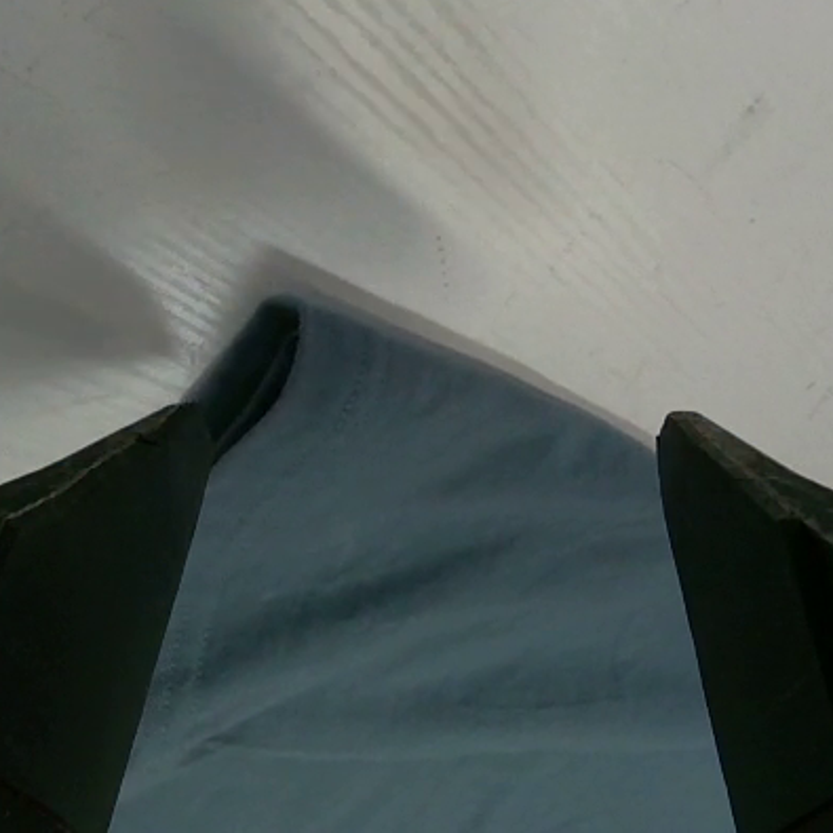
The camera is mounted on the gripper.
### The blue cloth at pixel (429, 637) within 20 centimeters of the fingers' ends? True or false?
True

